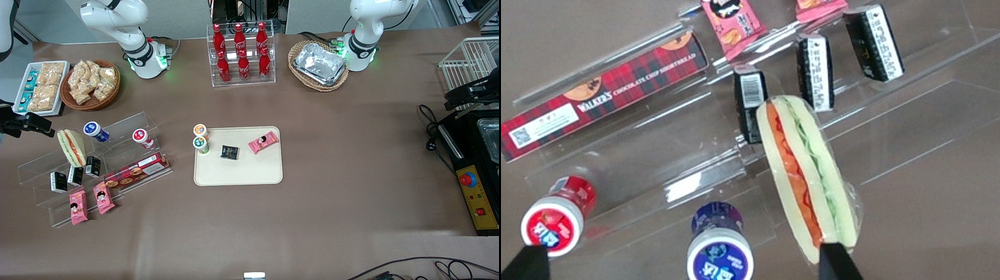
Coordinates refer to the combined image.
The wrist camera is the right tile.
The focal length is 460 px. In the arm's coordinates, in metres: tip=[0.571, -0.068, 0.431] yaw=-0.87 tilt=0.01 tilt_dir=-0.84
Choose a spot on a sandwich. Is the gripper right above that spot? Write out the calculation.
Sandwich: at (809, 178)
Where the gripper would land: (708, 88)
Gap right in the image ≈ 0.087 m
Gap up in the image ≈ -0.051 m
Image right, in the arm's axes = (cos(yaw), sin(yaw)) = (cos(-0.87), sin(-0.87)) = (0.645, -0.764)
Image up, in the arm's axes = (-sin(yaw), cos(yaw)) = (0.764, 0.645)
Move = gap right × image right + gap up × image up = 0.087 × (0.645, -0.764) + (-0.051) × (0.764, 0.645) = (0.017, -0.099) m
New position = tip + move = (0.571, -0.068) + (0.017, -0.099) = (0.588, -0.167) m
Distance to move = √(0.017² + (-0.099)²) = 0.100 m
Lined up (within 0.02 m)? 0.100 ≥ 0.02, so no
